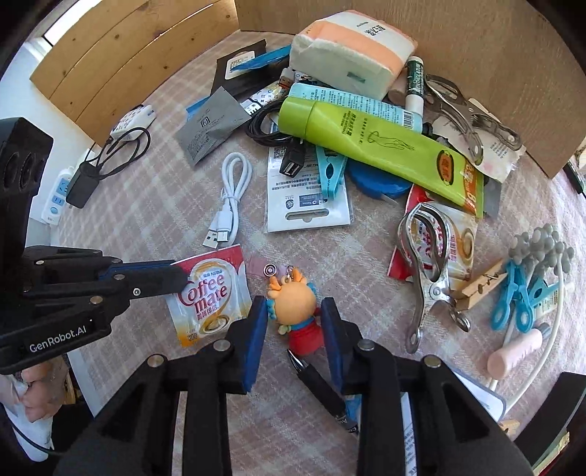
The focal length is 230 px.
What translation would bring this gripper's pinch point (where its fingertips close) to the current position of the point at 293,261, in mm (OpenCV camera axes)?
(-1, -25, 14)

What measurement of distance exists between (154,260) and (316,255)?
141 millimetres

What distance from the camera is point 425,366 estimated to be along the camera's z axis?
0.061 meters

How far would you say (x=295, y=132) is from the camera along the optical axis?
0.419ft

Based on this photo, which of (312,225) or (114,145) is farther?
(114,145)

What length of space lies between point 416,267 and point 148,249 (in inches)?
8.27

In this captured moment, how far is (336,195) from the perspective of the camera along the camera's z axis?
14.1 centimetres

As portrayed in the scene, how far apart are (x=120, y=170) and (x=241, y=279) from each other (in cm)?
24.5

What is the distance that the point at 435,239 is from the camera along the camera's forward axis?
0.115 metres

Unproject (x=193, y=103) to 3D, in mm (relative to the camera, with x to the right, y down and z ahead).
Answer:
(-127, -177, 224)

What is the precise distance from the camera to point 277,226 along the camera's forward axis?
147 mm

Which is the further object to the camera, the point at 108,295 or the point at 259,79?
the point at 259,79

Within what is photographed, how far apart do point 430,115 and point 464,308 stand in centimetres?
15.1

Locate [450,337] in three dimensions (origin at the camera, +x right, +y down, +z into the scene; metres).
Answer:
(0.098, 0.058, 0.107)

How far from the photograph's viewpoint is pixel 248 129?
167 mm

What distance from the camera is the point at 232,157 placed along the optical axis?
0.176 metres

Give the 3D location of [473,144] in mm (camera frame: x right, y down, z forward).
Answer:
(126, -70, 109)

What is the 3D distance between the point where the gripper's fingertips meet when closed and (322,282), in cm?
2.2

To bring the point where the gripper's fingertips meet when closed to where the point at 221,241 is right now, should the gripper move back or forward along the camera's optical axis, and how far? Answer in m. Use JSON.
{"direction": "forward", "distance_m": 0.019}

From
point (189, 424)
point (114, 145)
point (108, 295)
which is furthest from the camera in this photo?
point (114, 145)

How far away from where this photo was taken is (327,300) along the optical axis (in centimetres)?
11.2

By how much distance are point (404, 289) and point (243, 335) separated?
0.096m

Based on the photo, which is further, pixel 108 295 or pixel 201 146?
pixel 201 146

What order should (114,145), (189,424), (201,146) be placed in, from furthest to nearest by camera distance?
1. (114,145)
2. (201,146)
3. (189,424)

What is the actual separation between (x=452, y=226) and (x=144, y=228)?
0.831ft

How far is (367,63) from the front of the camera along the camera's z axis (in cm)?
11.1

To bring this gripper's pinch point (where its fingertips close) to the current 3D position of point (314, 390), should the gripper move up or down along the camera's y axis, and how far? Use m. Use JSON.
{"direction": "down", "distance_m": 0.050}
